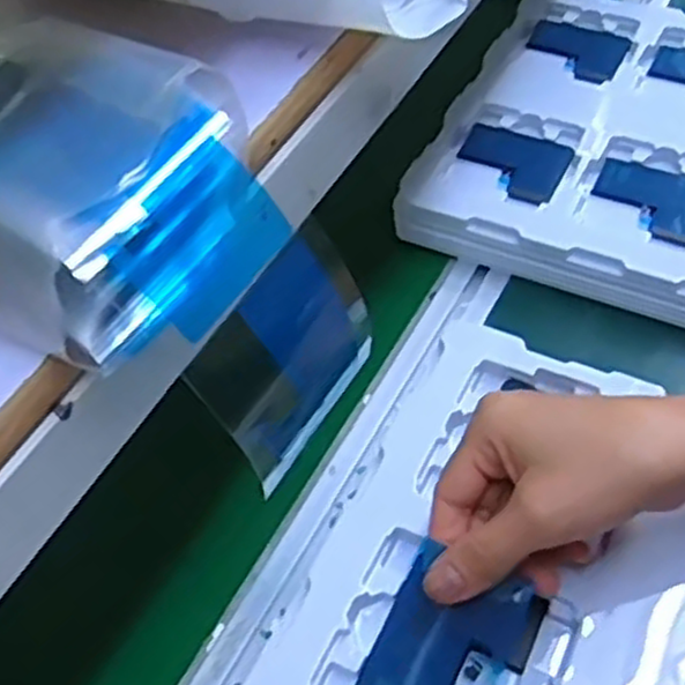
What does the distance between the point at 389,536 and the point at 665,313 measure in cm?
24.5

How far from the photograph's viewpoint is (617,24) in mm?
636

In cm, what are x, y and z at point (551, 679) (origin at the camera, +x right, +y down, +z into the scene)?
(8.6, 13.7, 33.6)

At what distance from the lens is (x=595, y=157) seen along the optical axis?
1.837 feet

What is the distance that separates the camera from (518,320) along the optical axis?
560 millimetres

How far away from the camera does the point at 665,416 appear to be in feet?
1.026

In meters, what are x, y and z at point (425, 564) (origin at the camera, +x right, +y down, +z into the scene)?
(0.036, 0.092, 0.349)

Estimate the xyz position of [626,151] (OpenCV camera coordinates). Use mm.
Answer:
(200, -134, 559)

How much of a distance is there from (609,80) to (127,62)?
17.38 inches

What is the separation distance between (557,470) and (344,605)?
11.7 centimetres

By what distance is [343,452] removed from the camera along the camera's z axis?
493 mm

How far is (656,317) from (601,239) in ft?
0.199

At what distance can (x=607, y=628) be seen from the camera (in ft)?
1.133

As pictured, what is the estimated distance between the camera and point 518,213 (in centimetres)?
53.8

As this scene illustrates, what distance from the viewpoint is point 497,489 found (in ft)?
1.184

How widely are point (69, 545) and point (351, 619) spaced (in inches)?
10.45

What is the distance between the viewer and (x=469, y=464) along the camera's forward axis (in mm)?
344
